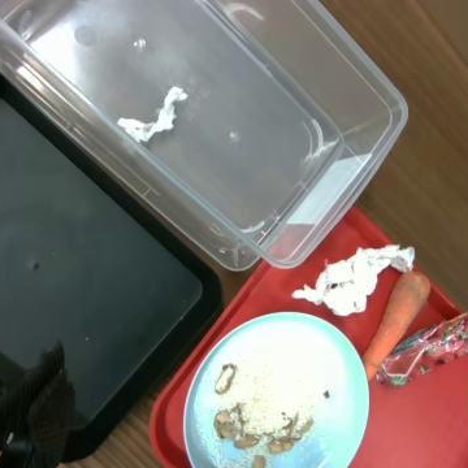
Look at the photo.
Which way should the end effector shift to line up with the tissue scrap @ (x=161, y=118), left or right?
left
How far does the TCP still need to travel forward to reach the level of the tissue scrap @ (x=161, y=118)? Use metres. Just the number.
0.321
